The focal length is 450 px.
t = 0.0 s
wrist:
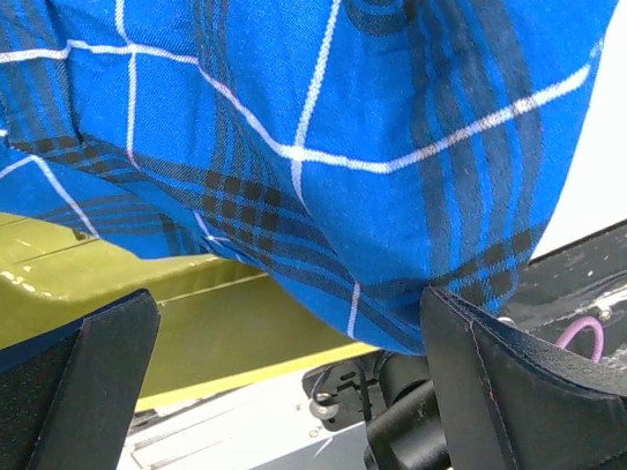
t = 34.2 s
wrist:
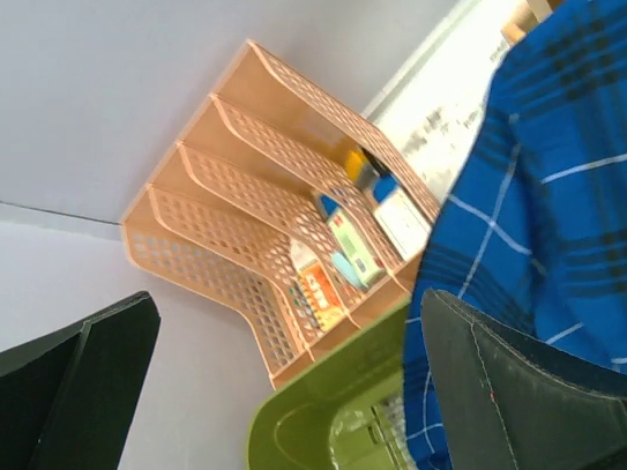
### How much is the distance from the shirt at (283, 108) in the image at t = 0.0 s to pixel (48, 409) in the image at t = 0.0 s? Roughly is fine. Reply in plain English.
I'd say 93 millimeters.

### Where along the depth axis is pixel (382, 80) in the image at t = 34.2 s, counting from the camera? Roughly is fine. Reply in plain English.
736 millimeters or so.

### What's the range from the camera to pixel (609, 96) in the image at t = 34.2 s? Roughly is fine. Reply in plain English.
Around 273 millimeters.

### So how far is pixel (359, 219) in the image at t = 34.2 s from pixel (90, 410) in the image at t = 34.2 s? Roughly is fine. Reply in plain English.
I get 546 millimeters.

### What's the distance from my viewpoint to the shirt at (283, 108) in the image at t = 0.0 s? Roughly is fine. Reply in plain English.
Close to 129 millimeters.

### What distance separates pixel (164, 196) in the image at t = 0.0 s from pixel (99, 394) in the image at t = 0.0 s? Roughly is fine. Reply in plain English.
Just about 167 millimeters.

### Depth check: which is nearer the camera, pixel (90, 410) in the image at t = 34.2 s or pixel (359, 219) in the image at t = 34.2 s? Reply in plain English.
Pixel (90, 410) in the image at t = 34.2 s is closer to the camera.

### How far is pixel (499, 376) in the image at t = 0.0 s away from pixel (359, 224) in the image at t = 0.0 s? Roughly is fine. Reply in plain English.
Somewhere around 62 millimeters.

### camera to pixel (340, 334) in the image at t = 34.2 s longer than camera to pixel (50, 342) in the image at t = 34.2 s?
Yes

